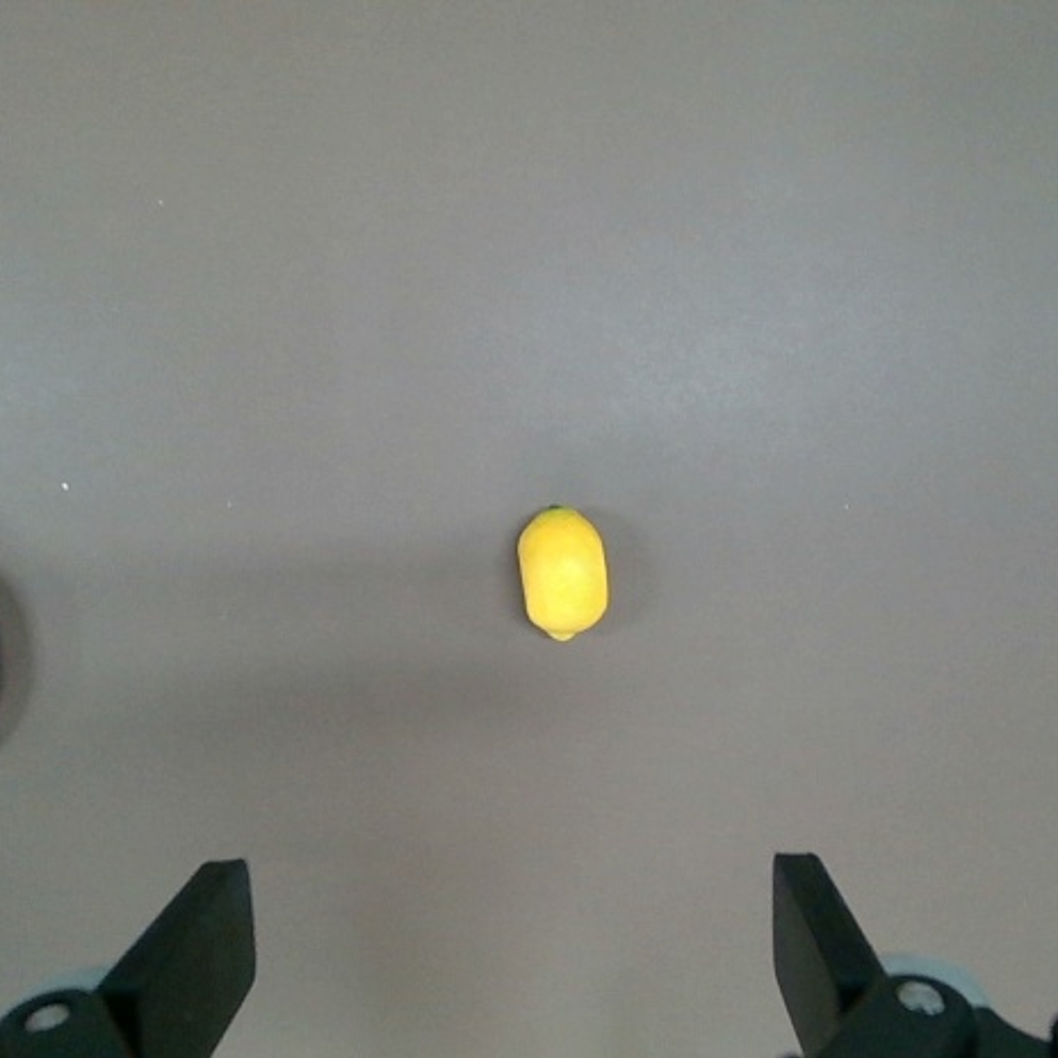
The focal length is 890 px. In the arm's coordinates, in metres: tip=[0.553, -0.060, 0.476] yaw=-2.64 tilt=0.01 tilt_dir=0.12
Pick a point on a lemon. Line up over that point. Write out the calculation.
Lemon: at (562, 552)
Going straight down, the gripper lands at: (556, 570)
Offset right in the picture ≈ 0.004 m
Offset up in the picture ≈ 0.011 m
Picture right, in the arm's axes = (cos(yaw), sin(yaw)) = (cos(-2.64), sin(-2.64)) = (-0.877, -0.481)
Picture up, in the arm's axes = (-sin(yaw), cos(yaw)) = (0.481, -0.877)
Move = offset right × picture right + offset up × picture up = 0.004 × (-0.877, -0.481) + 0.011 × (0.481, -0.877) = (0.002, -0.012) m
New position = tip + move = (0.553, -0.060) + (0.002, -0.012) = (0.555, -0.072) m
Length of the move = √(0.002² + (-0.012)²) = 0.012 m
Already lined up (within 0.02 m)? 0.012 < 0.02, so yes
